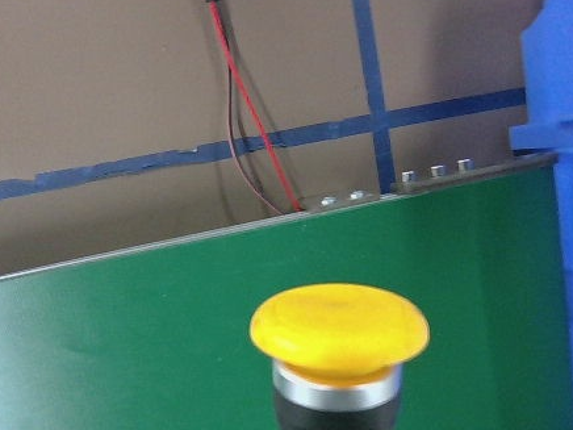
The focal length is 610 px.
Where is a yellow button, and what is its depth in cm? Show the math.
Location: (339, 332)
Opposite edges: (251, 334), (427, 334)
Size in pixels = 427 - 251 = 176 px
Real size ≈ 4.1 cm
Distance from the camera = focal length * real size / size in pixels = 610 * 4.1 / 176 = 14.2 cm
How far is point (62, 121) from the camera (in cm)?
33.3
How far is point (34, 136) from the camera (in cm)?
33.3
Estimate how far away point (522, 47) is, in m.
0.355
